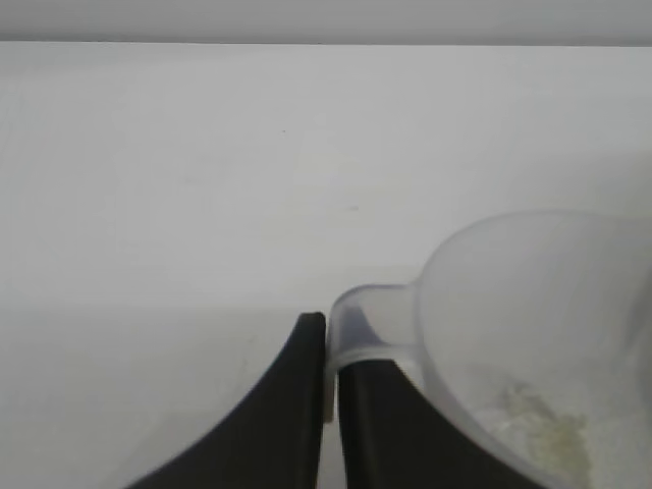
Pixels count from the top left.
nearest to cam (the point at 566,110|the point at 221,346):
The point at 221,346
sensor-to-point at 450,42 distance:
0.398 meters
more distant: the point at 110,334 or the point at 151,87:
The point at 151,87
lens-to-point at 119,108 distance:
0.305 meters
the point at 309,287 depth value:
0.207 meters
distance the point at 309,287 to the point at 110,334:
0.074 meters
